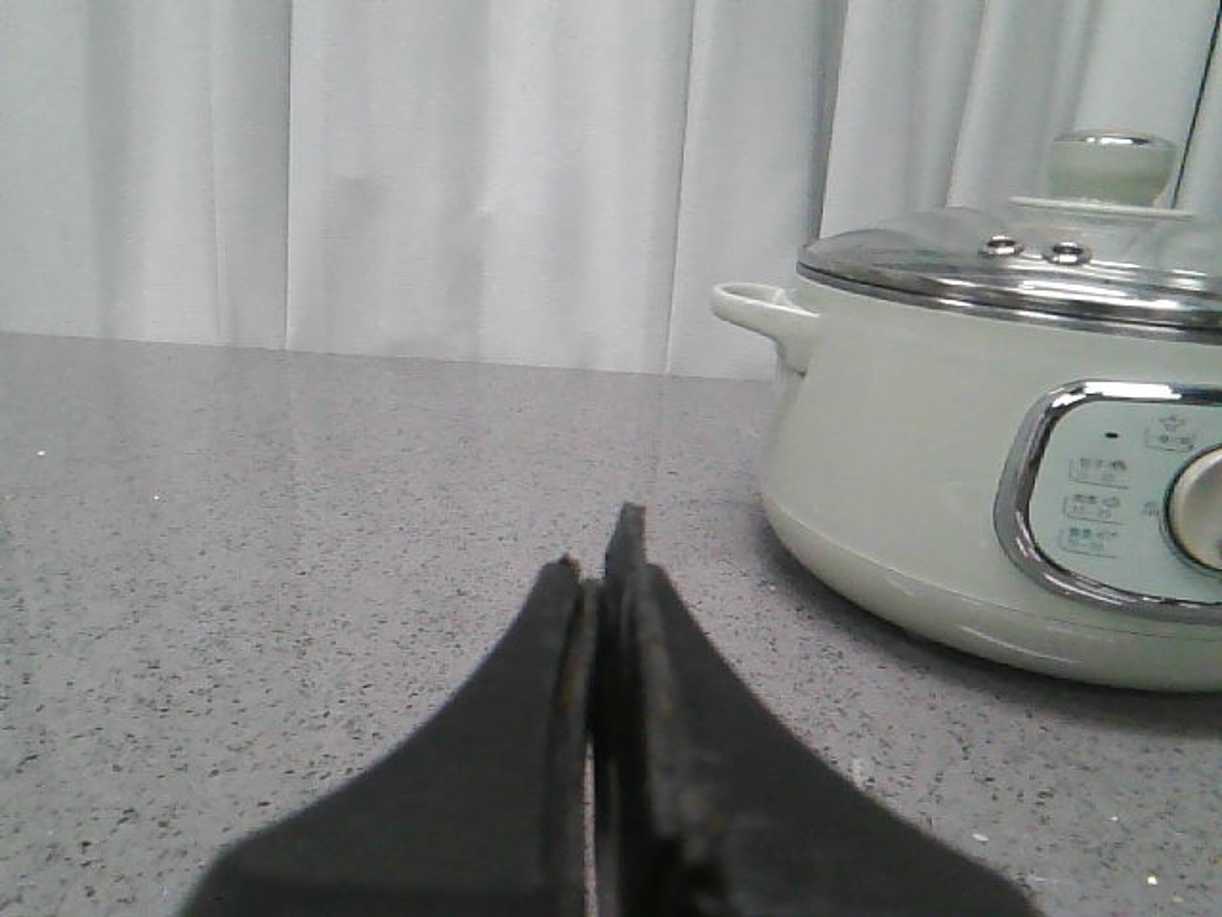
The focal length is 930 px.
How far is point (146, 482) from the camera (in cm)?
47.1
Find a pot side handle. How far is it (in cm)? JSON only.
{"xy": [757, 306], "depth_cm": 37.2}
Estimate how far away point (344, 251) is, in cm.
74.9
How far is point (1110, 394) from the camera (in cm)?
28.8
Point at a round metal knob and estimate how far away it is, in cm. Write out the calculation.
Position in the image: (1194, 505)
Opposite edges: (1194, 461), (1194, 560)
Size in pixels = 560 - 461 = 99 px
Actual size ≈ 3.0 cm
Distance = focal length × actual size / size in pixels = 930 × 3.0 / 99 = 28.2 cm
